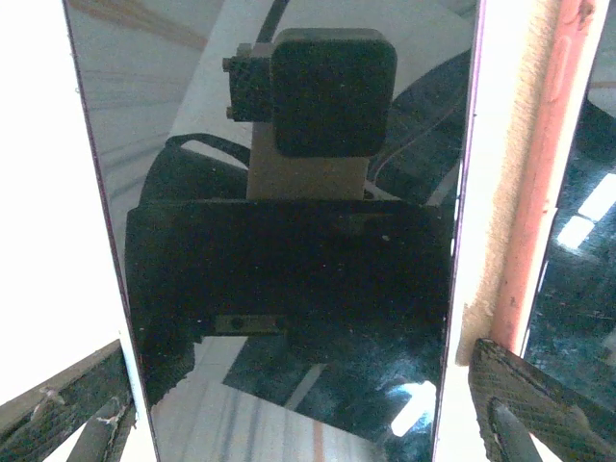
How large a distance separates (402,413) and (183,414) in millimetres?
54

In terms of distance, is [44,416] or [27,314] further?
[27,314]

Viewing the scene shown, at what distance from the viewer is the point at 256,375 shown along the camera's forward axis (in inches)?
3.52

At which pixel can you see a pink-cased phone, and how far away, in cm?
[548, 172], 7.5 cm

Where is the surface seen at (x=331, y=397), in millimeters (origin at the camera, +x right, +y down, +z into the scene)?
(6, 41, 91)

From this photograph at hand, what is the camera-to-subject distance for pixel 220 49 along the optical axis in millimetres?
69

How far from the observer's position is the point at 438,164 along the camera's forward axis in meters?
0.075

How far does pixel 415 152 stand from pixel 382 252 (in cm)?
2.2

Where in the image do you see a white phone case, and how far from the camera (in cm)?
(289, 241), 8.0 cm

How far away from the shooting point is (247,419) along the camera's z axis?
9.3 cm

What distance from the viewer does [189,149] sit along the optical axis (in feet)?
0.245

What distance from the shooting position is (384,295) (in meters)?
0.083

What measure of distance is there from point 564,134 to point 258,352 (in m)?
0.079

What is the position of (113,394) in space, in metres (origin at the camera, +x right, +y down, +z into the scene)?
(-0.041, 0.036, 0.081)

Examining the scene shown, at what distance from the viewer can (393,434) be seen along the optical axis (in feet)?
0.310

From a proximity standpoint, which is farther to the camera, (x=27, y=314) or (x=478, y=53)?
(x=27, y=314)

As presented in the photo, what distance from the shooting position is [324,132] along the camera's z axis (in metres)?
0.073

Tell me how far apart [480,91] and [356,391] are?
7.1 cm
